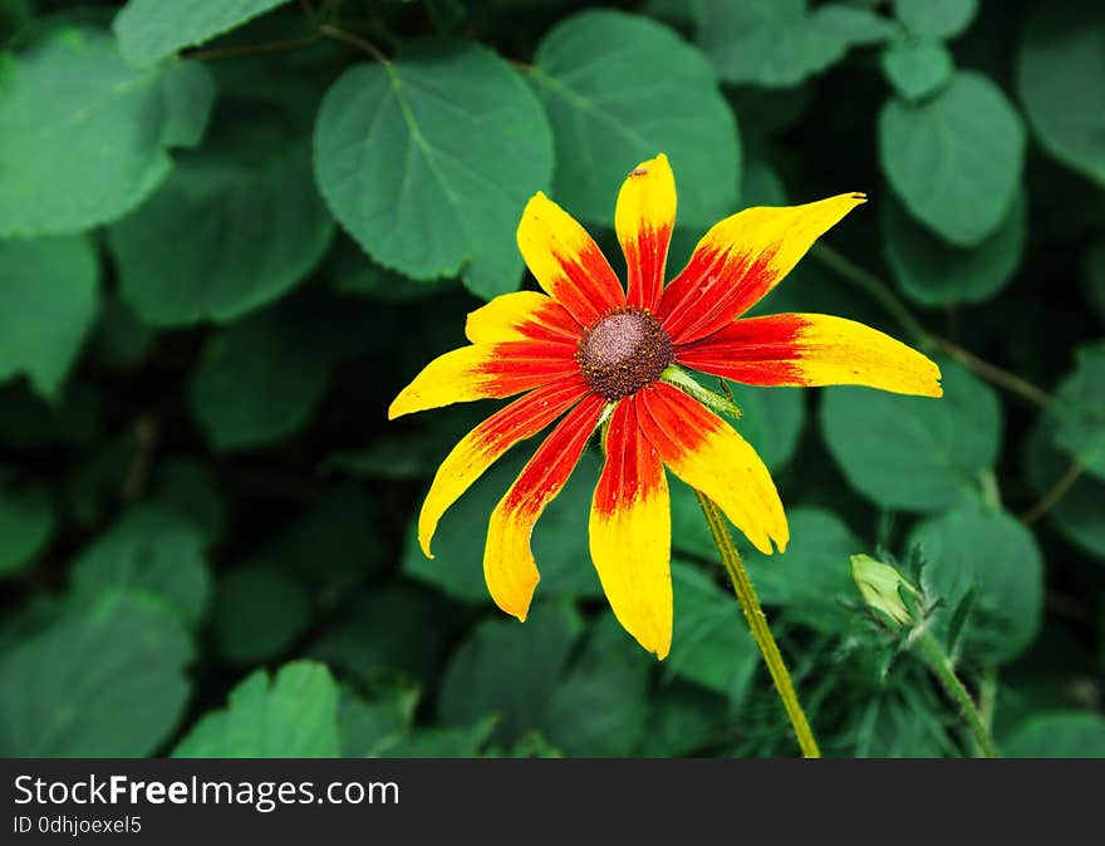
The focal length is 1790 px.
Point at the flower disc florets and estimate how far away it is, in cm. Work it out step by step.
Position in the image: (624, 353)
Opposite edges: (585, 377), (663, 328)
Size in pixels = √((663 − 585)² + (377 − 328)²) = 92 px
Physical size ≈ 1.6 cm
Distance from the camera = focal length × physical size ÷ size in pixels = 1790 × 1.6 ÷ 92 = 31.1 cm
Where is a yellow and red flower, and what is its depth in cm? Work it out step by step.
Position in the image: (637, 388)
Opposite edges: (426, 554), (863, 200)
Size in pixels = √((863 − 426)² + (554 − 200)²) = 562 px
Physical size ≈ 9.7 cm
Distance from the camera = focal length × physical size ÷ size in pixels = 1790 × 9.7 ÷ 562 = 30.9 cm
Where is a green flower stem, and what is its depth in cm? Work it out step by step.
Position in the image: (757, 625)
Opposite edges: (700, 492), (813, 756)
Size in pixels = √((813 − 700)² + (756 − 492)²) = 287 px
Physical size ≈ 4.7 cm
Distance from the camera = focal length × physical size ÷ size in pixels = 1790 × 4.7 ÷ 287 = 29.3 cm
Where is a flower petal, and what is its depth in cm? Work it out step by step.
Position in the image: (811, 354)
Opposite edges: (676, 349), (939, 369)
Size in pixels = √((939 − 676)² + (369 − 349)²) = 264 px
Physical size ≈ 4.4 cm
Distance from the camera = focal length × physical size ÷ size in pixels = 1790 × 4.4 ÷ 264 = 29.8 cm
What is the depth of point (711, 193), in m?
0.413
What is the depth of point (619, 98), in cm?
42.2
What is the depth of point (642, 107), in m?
0.421
